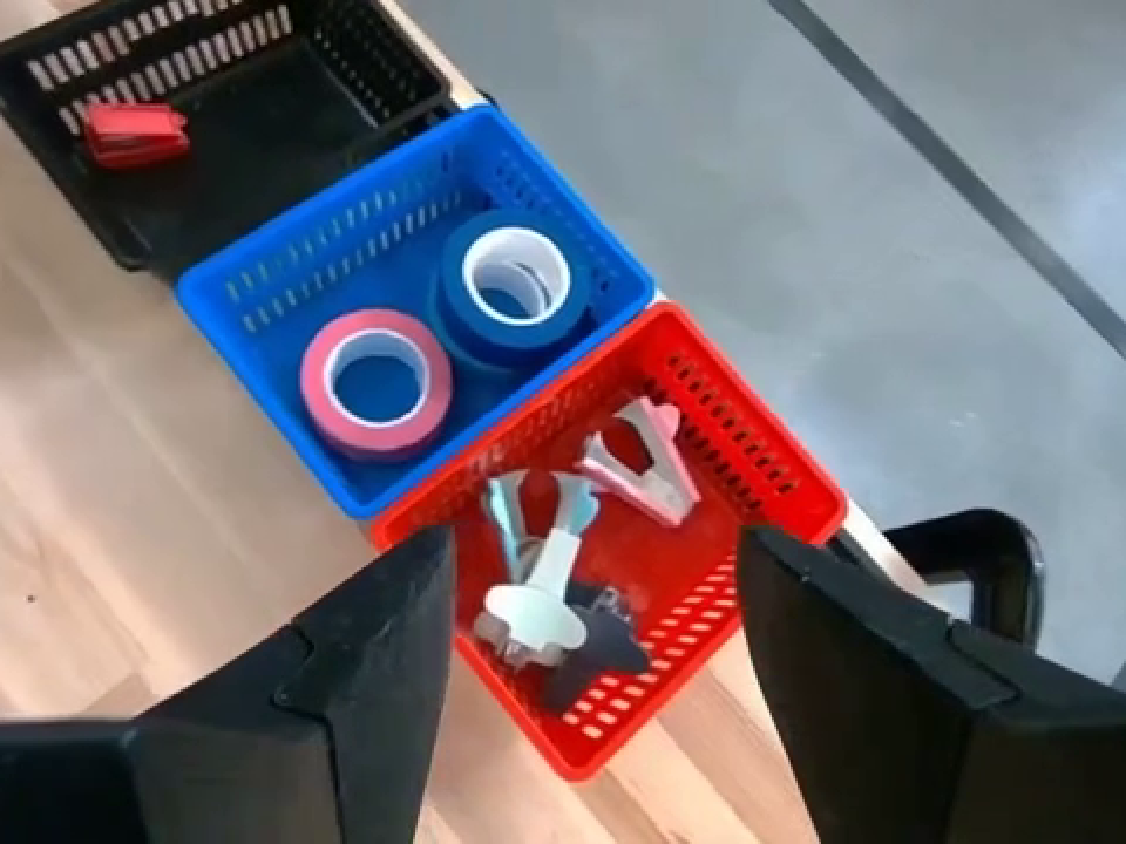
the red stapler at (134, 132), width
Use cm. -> approximately 2.6 cm
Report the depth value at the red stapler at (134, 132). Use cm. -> approximately 32.3 cm
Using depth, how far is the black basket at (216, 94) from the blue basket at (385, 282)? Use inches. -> approximately 5.0 in
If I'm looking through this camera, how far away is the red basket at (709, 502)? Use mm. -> approximately 340 mm
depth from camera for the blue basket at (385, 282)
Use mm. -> approximately 343 mm
